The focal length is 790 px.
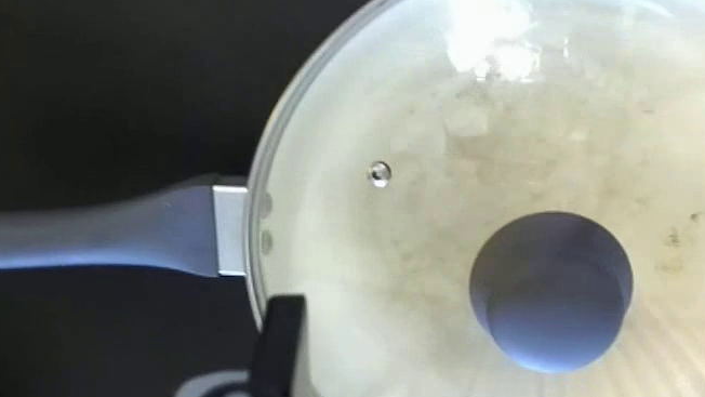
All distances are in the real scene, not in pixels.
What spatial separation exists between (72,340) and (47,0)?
0.192m

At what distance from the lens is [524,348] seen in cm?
29.9

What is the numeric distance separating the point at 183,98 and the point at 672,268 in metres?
0.267

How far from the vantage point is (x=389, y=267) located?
1.385ft

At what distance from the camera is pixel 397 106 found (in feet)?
1.301

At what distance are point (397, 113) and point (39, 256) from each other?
180 mm

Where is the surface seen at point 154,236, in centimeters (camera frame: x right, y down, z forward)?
(-9.1, 1.8, 36.6)

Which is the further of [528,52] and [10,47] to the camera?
[10,47]

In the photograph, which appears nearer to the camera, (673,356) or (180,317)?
(673,356)

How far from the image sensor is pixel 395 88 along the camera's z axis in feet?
1.291

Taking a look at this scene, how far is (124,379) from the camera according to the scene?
472 millimetres

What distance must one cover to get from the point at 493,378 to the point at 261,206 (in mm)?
173

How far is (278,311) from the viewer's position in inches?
5.69

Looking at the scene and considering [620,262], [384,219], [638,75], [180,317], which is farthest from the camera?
[180,317]

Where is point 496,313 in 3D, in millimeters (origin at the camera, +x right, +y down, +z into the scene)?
(56, 44, 301)

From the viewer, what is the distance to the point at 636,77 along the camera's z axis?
0.378m

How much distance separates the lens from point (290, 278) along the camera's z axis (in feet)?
1.303

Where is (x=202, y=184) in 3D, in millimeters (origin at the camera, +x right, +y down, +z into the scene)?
(-68, -6, 363)

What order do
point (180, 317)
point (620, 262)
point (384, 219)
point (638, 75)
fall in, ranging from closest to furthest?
point (620, 262)
point (638, 75)
point (384, 219)
point (180, 317)

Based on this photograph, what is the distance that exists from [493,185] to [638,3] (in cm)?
11.1

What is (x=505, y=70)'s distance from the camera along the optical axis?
15.19 inches

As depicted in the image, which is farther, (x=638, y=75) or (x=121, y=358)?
(x=121, y=358)

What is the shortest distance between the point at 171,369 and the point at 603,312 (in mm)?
273
